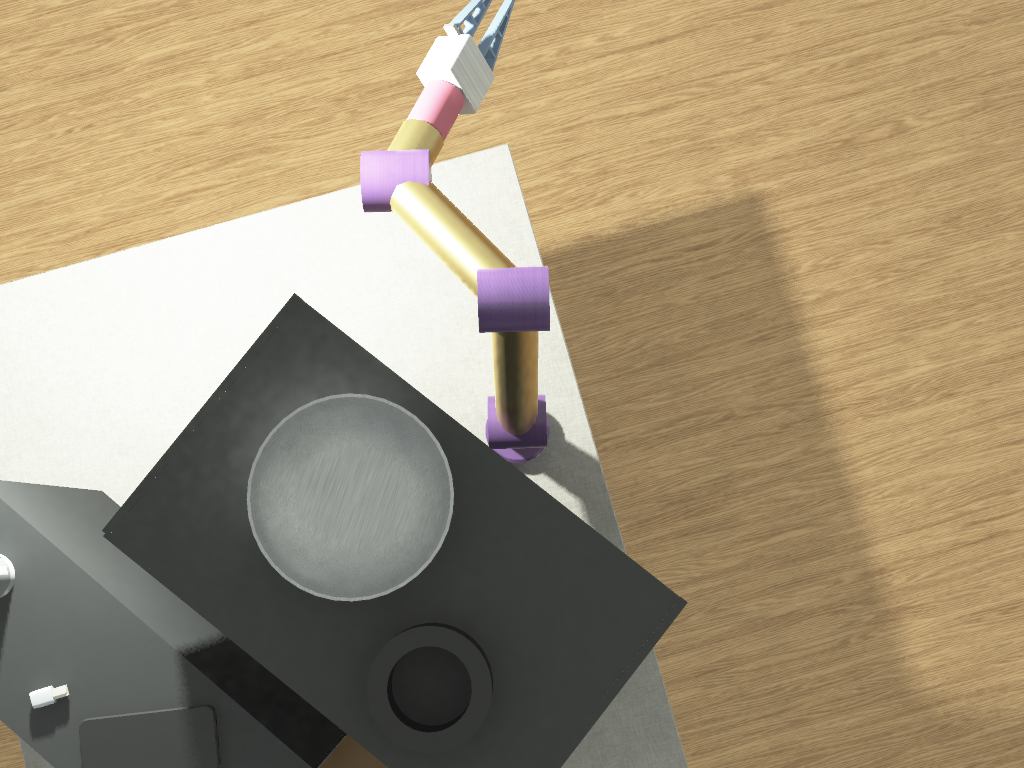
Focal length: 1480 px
Query: Find the distance between the bowl and the camera. Round it.
Result: 1.4 meters.
Query: Find the distance between the plug and the camera. Round it.
Result: 1.6 meters.
Query: What's the minimum gripper opening that fits around the bowl? Round it.
Result: 0.2 meters.
Query: How long would a straight line from the bowl @ 350,497 to the plug @ 47,695 be? Round it.
Result: 0.5 meters.
